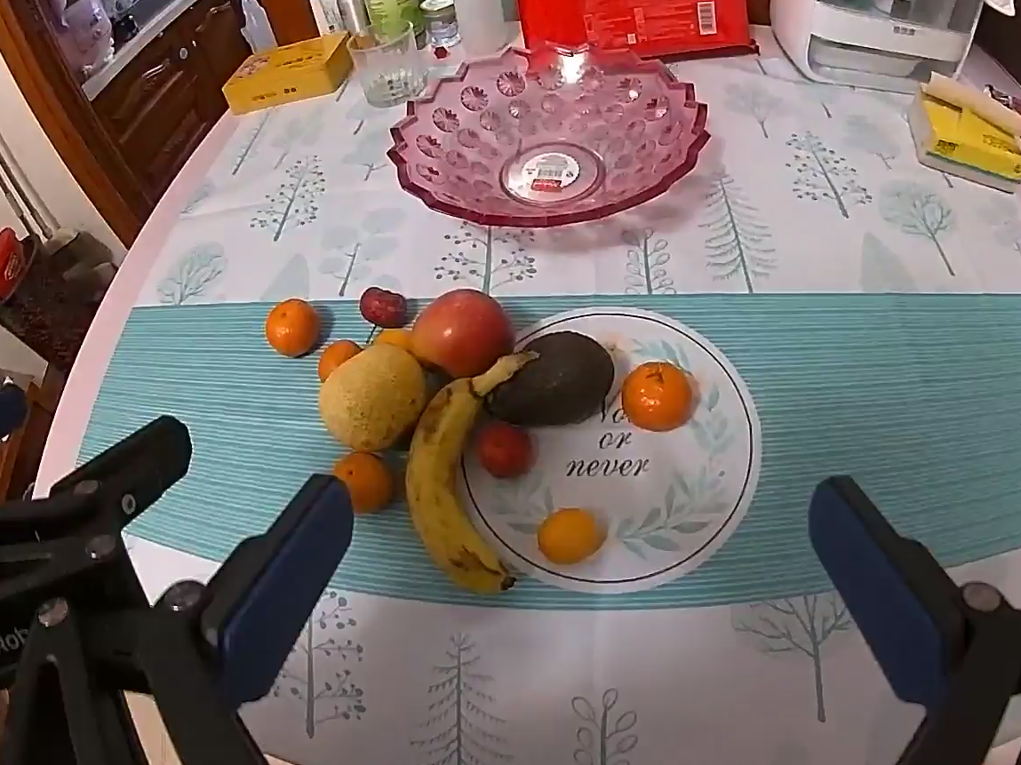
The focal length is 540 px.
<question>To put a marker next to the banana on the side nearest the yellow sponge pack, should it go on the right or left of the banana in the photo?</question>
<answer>right</answer>
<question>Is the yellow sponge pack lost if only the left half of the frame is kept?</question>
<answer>yes</answer>
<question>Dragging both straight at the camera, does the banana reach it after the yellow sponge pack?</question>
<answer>no</answer>
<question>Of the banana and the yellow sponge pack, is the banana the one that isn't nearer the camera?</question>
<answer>no</answer>
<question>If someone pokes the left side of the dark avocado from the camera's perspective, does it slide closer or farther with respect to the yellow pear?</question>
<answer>farther</answer>
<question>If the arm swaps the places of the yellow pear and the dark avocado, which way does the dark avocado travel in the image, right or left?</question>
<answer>left</answer>
